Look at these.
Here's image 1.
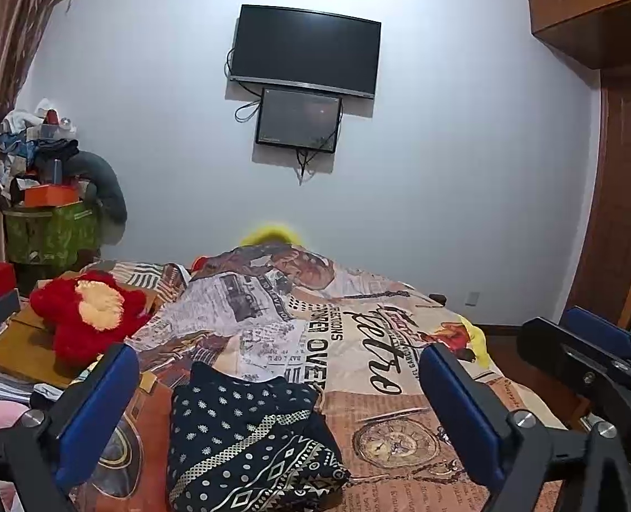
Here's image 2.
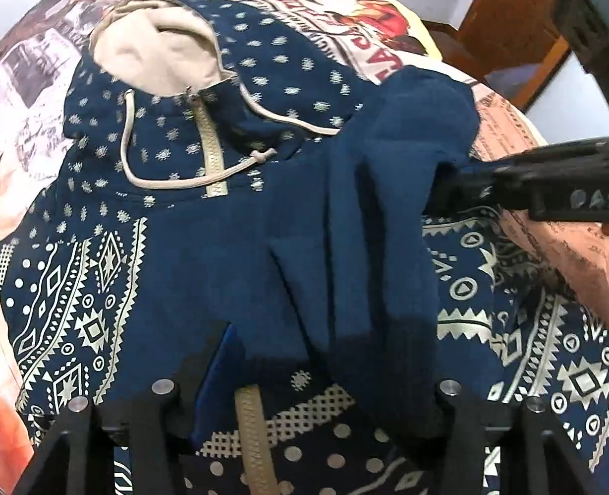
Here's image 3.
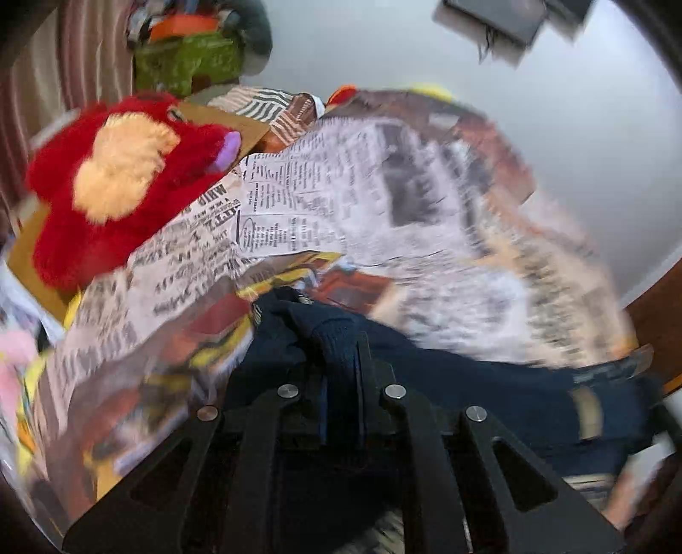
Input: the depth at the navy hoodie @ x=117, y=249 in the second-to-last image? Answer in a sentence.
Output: The depth of the navy hoodie @ x=117, y=249 in the second-to-last image is 21 centimetres.
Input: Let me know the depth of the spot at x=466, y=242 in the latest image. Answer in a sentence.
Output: The spot at x=466, y=242 in the latest image sits 31 centimetres from the camera.
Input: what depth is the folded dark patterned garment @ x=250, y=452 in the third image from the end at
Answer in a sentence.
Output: The folded dark patterned garment @ x=250, y=452 in the third image from the end has a depth from the camera of 35 centimetres.
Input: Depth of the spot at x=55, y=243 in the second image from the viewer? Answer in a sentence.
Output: The z-distance from the camera to the spot at x=55, y=243 in the second image is 21 centimetres.
